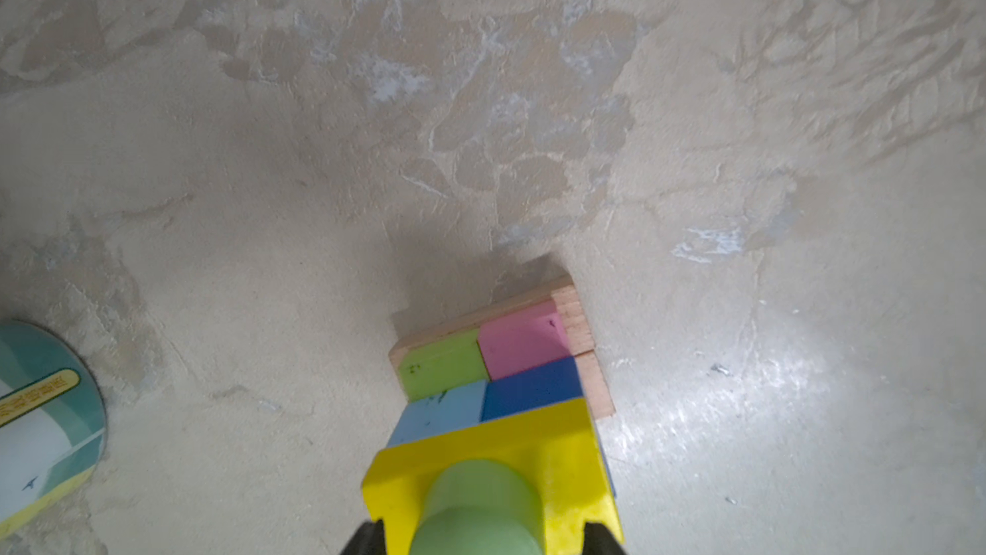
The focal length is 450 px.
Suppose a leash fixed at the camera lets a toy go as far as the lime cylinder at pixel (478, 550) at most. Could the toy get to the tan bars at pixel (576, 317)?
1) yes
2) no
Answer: 2)
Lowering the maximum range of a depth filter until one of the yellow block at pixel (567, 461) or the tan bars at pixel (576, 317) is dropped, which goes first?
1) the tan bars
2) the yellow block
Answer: 1)
